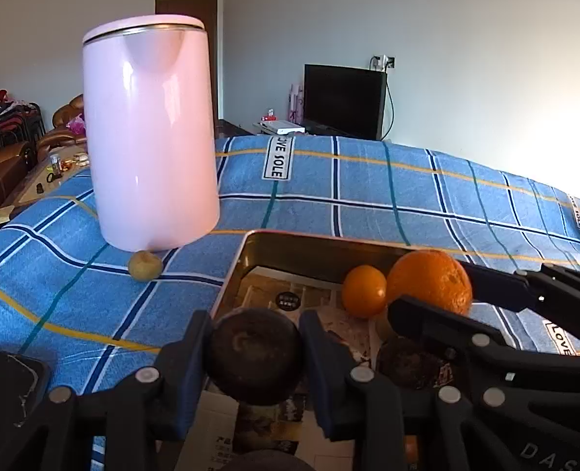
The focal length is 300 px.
1. Checking: how far is the spot at (360,158) from my camera right now?
Approximately 405 millimetres
2. Would the spot at (329,328) be more than 100 millimetres from the camera in this shot? Yes or no?
Yes
3. Please report the distance between the lens and the dark brown fruit seen at (254,362).
Approximately 93 millimetres
4. Can you measure the dark brown fruit seen at (254,362) to the spot at (155,398)?
Approximately 36 millimetres
